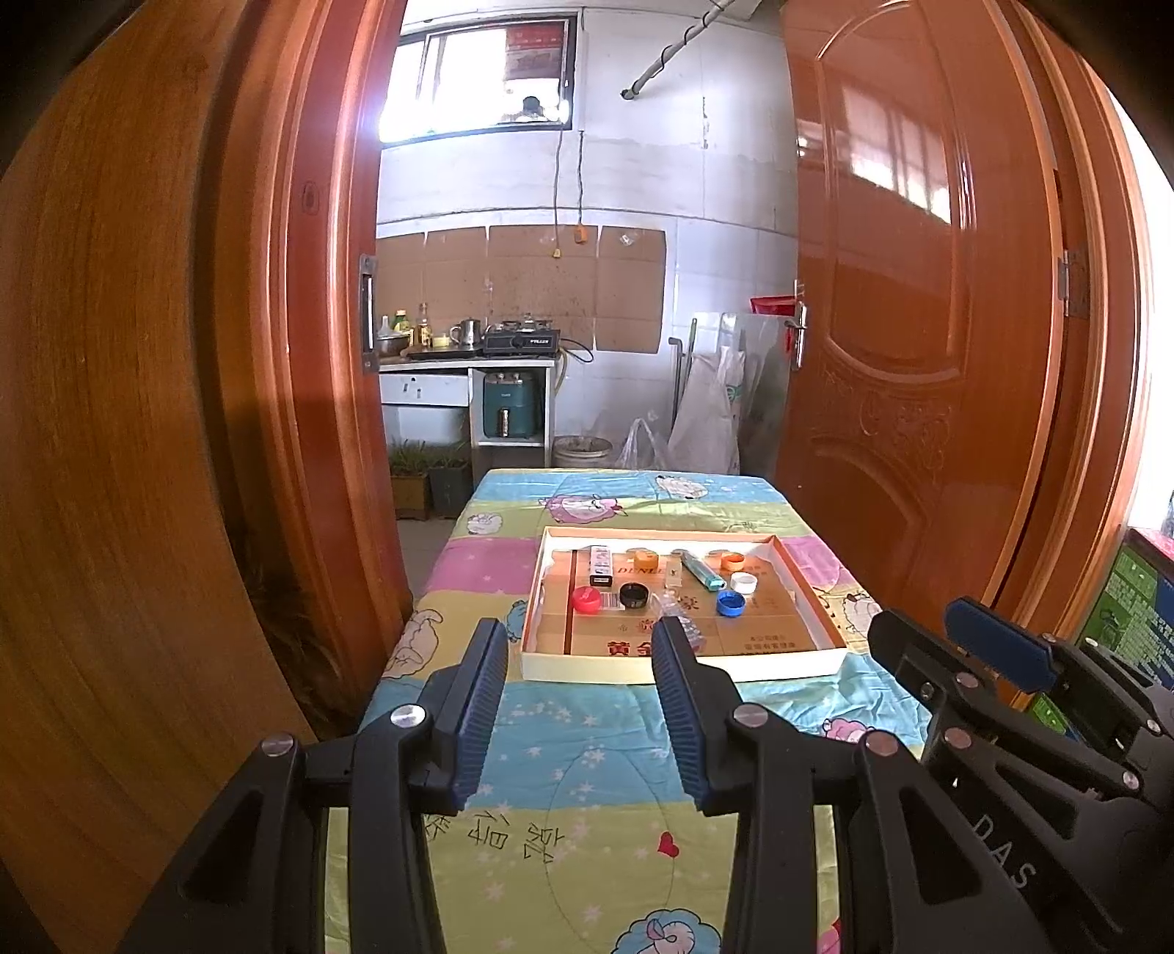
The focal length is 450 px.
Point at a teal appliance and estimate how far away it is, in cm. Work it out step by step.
Pixel: (507, 398)
Endpoints: (483, 405), (536, 405)
Size in pixels = 536 - 483 = 53 px
Real size: about 23.3 cm
Depth = focal length * real size / size in pixels = 450 * 23.3 / 53 = 197.8 cm
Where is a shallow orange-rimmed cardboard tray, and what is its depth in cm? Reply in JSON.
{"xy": [784, 634], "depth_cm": 41.8}
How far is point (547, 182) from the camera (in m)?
1.81
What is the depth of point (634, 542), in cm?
55.9
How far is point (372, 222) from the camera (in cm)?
29.1
